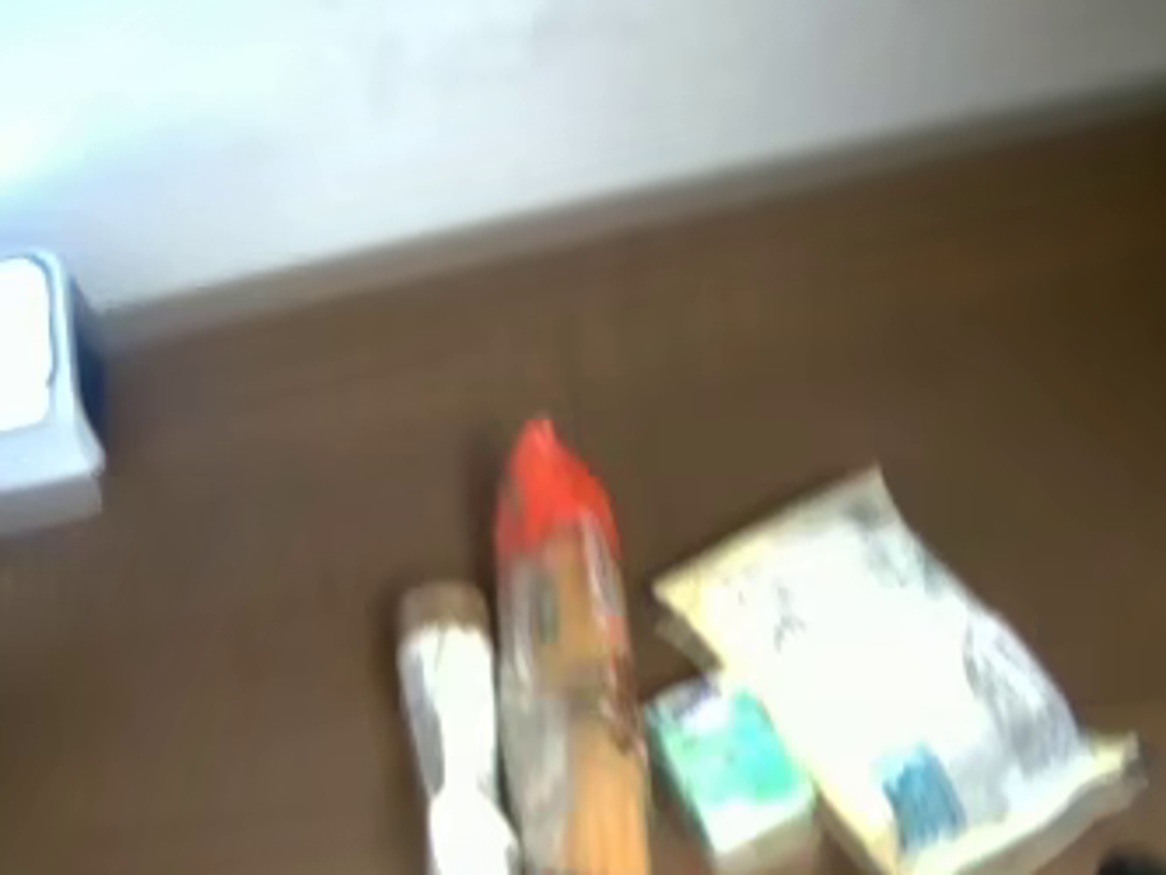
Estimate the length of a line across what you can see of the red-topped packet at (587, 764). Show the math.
Physical size ≈ 6.1 cm
Edge pixels: (508, 773), (643, 758)
Size in the image = √((643 − 508)² + (773 − 758)²) = 136 px
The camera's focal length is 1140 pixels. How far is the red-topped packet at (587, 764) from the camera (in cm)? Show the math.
Distance = focal length × physical size / size in the image = 1140 × 6.1 / 136 = 51.1 cm
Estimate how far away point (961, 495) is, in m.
0.620
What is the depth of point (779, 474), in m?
0.641
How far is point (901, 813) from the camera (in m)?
0.491
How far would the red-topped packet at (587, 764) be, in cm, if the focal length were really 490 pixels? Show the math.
Distance = focal length × physical size / size in the image = 490 × 6.1 / 136 = 22.0 cm
